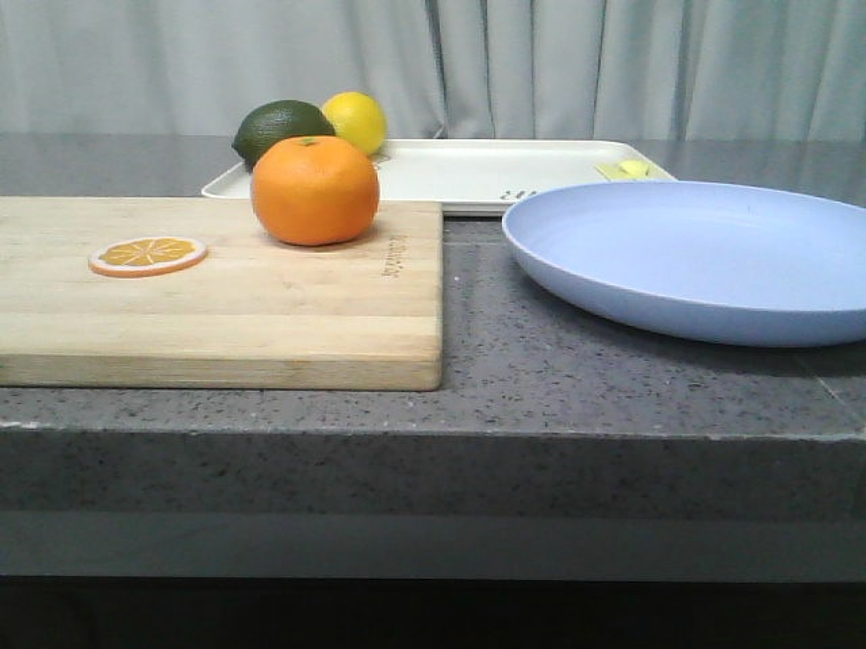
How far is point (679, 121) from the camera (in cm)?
83.6
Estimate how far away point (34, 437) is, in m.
0.248
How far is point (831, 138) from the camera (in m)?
0.823
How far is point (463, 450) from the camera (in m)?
0.247
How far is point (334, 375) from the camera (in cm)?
26.4
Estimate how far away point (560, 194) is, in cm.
44.4
